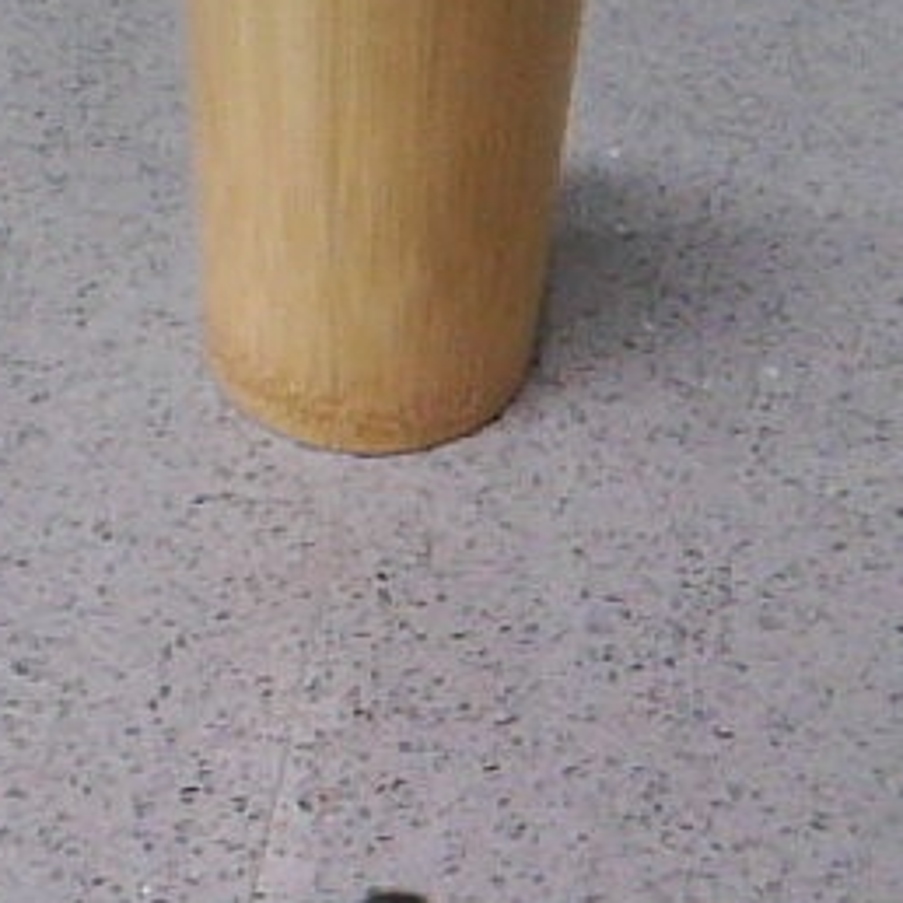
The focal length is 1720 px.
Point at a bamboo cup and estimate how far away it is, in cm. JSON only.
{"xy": [386, 89], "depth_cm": 32.3}
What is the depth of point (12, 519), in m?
0.372
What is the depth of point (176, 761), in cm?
32.9
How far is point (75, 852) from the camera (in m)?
0.315
